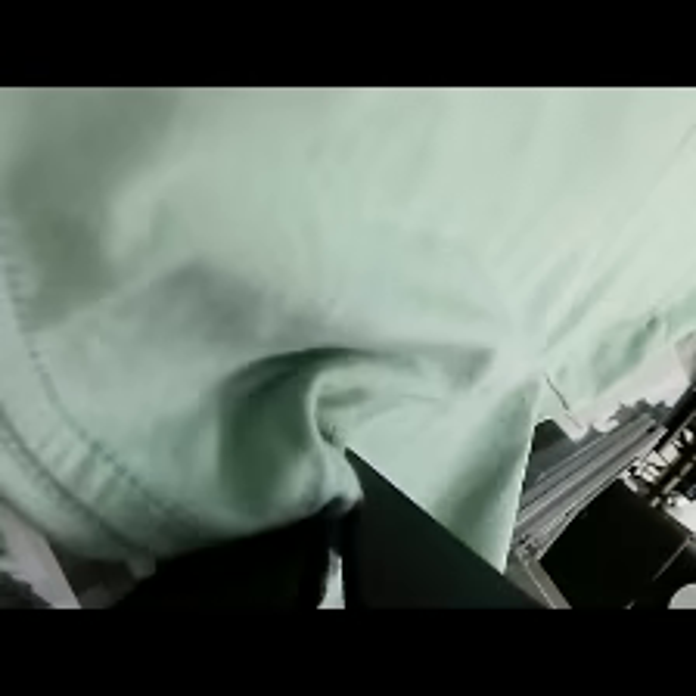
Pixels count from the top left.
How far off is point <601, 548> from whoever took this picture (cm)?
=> 60.2 cm.
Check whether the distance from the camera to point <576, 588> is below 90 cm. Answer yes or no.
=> Yes.
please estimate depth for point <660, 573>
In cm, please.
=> 57.6 cm.
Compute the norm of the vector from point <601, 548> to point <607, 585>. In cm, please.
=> 2.9 cm.
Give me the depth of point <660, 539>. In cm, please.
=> 58.7 cm.
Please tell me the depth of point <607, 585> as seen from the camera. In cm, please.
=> 59.1 cm.
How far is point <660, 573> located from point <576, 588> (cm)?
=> 6.6 cm.
